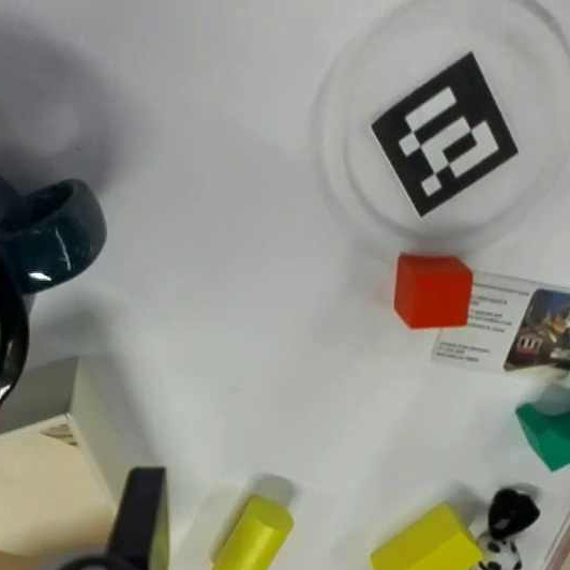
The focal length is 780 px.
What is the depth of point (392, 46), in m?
0.36
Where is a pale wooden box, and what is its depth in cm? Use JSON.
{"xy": [29, 494], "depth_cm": 45.3}
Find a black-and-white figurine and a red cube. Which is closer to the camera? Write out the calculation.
Black-and-white figurine: at (495, 559), depth ≈ 49.5 cm
Red cube: at (434, 291), depth ≈ 38.6 cm
Compare the depths: 38.6 < 49.5
Closer to the camera: red cube
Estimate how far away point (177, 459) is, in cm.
45.6
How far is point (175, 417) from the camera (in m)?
0.44
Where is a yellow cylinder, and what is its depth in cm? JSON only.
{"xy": [252, 549], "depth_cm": 46.2}
